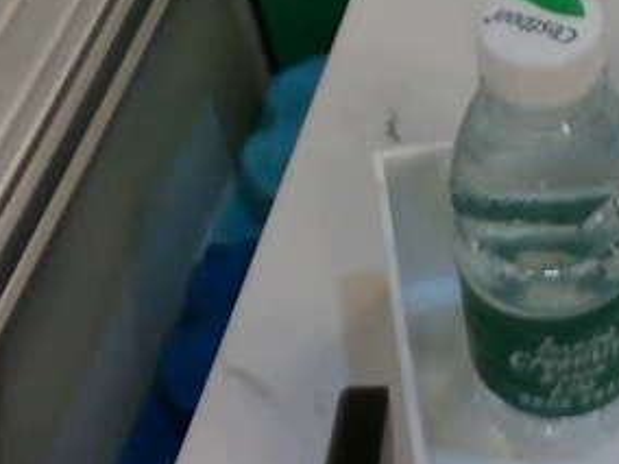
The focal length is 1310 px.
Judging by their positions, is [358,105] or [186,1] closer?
[358,105]

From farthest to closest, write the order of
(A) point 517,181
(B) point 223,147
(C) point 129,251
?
1. (B) point 223,147
2. (C) point 129,251
3. (A) point 517,181

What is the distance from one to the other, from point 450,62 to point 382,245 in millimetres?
101

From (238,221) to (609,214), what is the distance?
52.2 cm

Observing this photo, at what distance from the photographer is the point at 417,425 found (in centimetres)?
38.8

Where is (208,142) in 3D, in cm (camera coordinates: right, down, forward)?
(-7.7, -6.8, 101.3)

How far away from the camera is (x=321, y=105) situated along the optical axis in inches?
22.64

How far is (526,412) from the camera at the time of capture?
1.404 ft

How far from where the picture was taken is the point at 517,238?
0.356 m

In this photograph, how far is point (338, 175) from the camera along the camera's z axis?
55.0 cm

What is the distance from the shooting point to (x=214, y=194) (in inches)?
40.69

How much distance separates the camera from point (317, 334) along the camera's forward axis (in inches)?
19.88

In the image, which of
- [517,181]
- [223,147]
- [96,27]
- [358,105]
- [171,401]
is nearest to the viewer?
[517,181]

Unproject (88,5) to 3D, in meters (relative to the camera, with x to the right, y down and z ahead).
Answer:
(-0.108, -0.112, 0.662)

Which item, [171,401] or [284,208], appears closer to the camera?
[284,208]

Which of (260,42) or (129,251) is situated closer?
(129,251)

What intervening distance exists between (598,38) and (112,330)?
633mm

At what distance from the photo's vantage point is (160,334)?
977 millimetres

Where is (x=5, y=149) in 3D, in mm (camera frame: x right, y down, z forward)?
(-136, -38, 614)

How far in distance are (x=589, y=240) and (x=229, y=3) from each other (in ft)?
2.263

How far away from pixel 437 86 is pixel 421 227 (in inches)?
4.53

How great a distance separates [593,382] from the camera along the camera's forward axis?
16.05 inches

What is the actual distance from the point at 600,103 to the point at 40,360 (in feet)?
1.786
